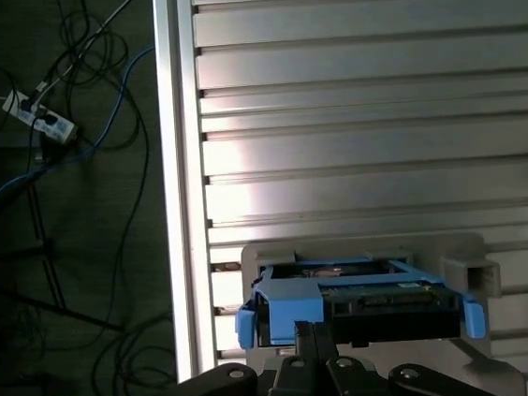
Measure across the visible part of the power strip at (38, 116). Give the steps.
True span: about 23.7 cm
Opposite edges: (6, 98), (74, 138)
Span in pixels = sqrt((74 - 6)^2 + (138 - 98)^2) = 79 px
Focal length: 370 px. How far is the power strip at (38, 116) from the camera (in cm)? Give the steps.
Distance = focal length * true span / span in pixels = 370 * 23.7 / 79 = 111.0 cm
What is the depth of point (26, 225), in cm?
114.2
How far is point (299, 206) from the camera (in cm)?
33.7
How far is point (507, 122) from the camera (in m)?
0.338
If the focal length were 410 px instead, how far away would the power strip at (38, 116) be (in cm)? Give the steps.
Distance = focal length * true span / span in pixels = 410 * 23.7 / 79 = 123.0 cm
